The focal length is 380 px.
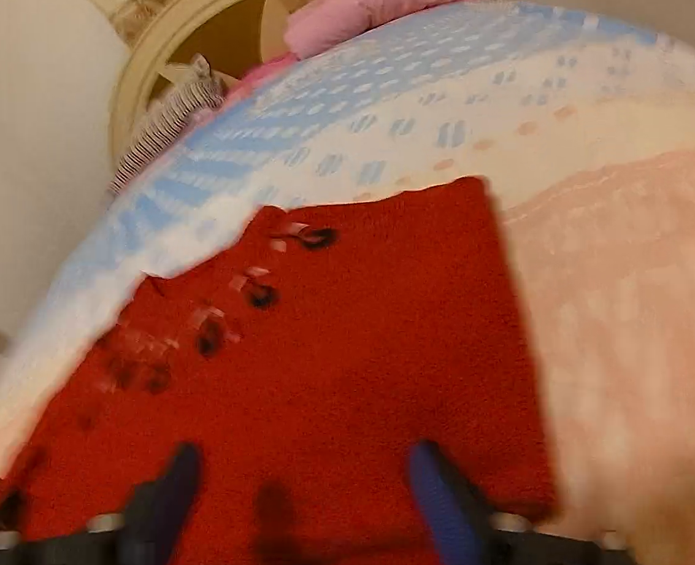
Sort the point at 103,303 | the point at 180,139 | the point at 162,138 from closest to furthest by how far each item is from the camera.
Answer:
the point at 103,303 < the point at 180,139 < the point at 162,138

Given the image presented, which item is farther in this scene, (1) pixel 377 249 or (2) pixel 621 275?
(1) pixel 377 249

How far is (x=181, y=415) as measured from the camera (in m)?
0.182

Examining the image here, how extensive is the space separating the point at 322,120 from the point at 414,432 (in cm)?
40.1

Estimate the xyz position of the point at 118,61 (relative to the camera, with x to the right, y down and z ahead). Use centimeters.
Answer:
(-99.3, -109.9, 132.4)

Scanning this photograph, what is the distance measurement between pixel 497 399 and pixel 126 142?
68.01 inches

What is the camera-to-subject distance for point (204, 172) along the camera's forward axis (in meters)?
0.550

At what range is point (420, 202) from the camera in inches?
8.35

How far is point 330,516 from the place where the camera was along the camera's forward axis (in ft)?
0.350

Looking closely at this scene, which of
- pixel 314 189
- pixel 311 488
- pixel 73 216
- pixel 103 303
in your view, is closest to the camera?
pixel 311 488

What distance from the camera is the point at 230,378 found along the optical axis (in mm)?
183

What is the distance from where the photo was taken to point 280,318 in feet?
0.654

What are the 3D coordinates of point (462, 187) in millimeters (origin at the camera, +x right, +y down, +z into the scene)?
(60, -51, 189)

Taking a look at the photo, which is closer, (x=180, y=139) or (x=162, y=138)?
(x=180, y=139)

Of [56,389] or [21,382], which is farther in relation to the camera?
[21,382]

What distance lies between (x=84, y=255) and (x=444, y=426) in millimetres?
944

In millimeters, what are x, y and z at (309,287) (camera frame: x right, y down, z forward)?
(-21, 3, 208)

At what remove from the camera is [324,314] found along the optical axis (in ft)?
0.602

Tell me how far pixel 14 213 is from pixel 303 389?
228.2cm

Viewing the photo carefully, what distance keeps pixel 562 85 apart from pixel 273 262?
0.276 m

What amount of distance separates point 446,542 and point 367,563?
37 millimetres

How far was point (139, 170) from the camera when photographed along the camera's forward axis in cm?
132.1

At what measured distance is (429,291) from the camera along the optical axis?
0.521ft
